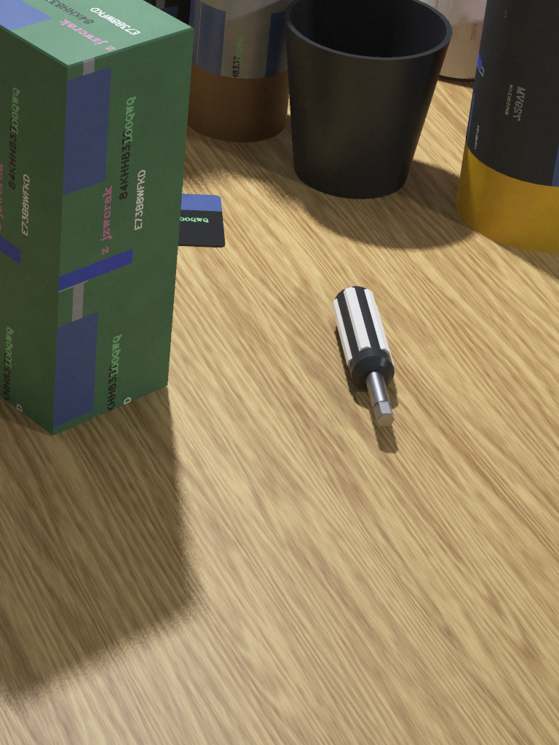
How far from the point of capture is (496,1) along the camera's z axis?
3.684ft

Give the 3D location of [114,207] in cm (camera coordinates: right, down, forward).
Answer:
(-7.1, -7.1, 95.0)

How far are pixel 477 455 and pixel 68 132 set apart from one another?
0.811 feet

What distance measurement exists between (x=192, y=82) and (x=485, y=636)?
452 mm

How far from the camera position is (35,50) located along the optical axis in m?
0.904

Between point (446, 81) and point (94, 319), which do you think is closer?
point (94, 319)

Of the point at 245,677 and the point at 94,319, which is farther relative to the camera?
the point at 94,319

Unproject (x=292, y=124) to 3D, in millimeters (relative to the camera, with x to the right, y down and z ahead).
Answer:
(7, -136, 1201)

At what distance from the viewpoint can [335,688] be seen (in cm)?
86.9

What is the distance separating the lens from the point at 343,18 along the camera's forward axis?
1218 mm

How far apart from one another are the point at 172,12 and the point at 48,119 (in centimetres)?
35.1

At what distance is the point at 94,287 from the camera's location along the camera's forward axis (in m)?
0.965

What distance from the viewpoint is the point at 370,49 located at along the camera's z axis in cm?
122.7

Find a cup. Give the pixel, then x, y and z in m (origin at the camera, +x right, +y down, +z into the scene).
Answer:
(358,95), at (0.041, -0.145, 1.156)

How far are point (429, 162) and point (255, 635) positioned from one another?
0.430 metres

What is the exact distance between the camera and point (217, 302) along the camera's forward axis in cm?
110.1

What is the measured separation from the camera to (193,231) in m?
1.155

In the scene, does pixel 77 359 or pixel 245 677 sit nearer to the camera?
pixel 245 677
